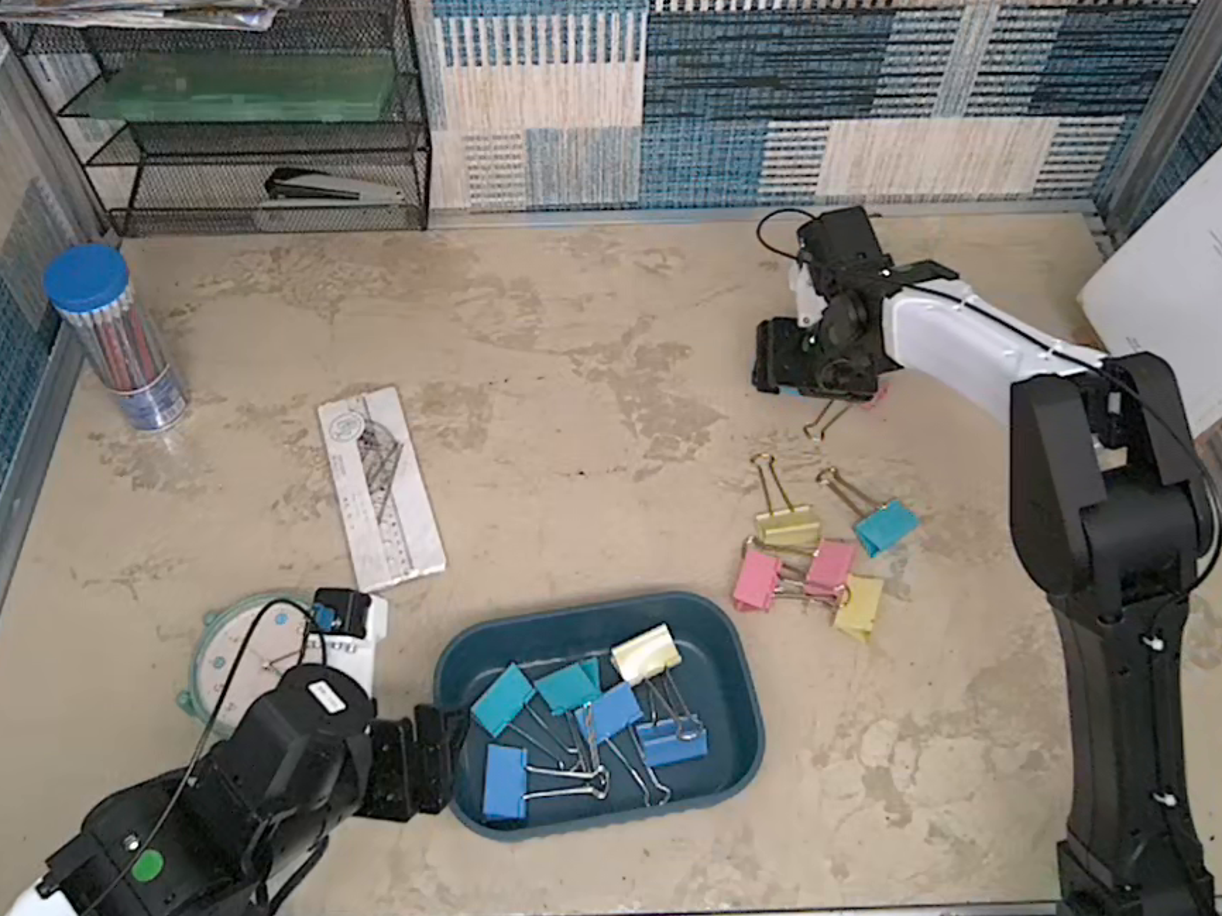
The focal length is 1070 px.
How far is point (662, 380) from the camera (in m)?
1.09
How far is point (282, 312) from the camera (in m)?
1.16
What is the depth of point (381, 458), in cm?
102.8
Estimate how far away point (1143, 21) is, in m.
1.08
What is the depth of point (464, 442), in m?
1.05
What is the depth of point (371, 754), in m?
0.69
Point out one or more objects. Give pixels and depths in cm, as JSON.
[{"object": "teal plastic storage box", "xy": [569, 713], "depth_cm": 85.6}, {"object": "packaged ruler card", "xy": [394, 537], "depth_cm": 97.2}, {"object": "green tray on shelf", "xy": [328, 83], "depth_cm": 107.9}, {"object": "blue-lid pencil tube", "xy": [92, 287], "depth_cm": 91.5}, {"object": "black wire shelf rack", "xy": [209, 72], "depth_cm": 102.4}]
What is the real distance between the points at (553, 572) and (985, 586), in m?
0.39
